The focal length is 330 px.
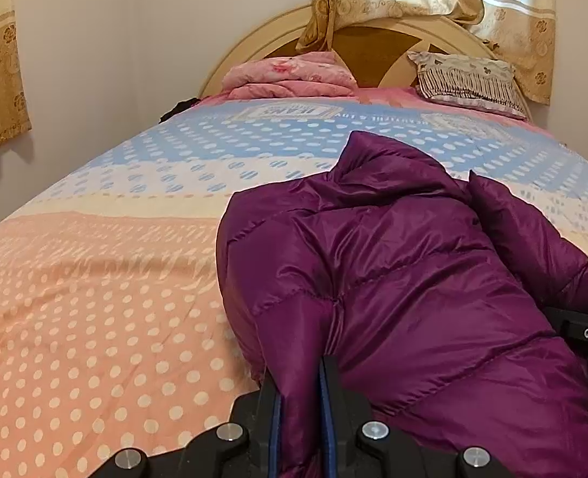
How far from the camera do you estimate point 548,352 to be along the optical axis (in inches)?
3.77

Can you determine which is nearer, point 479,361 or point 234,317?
point 479,361

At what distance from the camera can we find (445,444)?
81 mm

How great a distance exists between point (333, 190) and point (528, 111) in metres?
1.91

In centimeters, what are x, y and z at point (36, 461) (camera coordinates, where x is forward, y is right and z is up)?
(13.1, -17.1, -13.7)

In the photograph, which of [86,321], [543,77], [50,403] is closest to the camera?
[50,403]

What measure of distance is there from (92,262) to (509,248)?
1.190 feet

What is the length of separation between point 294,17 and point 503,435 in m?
1.93

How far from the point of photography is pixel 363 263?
0.456 ft

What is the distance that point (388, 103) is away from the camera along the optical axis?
1.20 m

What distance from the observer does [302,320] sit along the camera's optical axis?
0.11 metres

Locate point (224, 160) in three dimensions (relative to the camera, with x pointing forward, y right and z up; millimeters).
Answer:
(577, -123, 140)

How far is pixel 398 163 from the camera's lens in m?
0.19

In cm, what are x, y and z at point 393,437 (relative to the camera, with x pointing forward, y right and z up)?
(6.6, 2.4, -4.6)

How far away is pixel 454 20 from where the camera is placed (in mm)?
1345

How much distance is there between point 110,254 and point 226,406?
227mm

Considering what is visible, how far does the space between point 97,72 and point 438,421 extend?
7.003 feet

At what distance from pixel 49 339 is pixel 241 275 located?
0.21 m

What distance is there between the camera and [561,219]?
0.41 meters

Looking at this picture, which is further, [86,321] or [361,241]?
[86,321]

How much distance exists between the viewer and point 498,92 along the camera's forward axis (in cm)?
130.6

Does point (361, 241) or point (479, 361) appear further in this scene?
point (361, 241)

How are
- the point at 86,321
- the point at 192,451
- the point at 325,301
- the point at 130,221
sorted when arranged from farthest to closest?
the point at 130,221, the point at 86,321, the point at 325,301, the point at 192,451
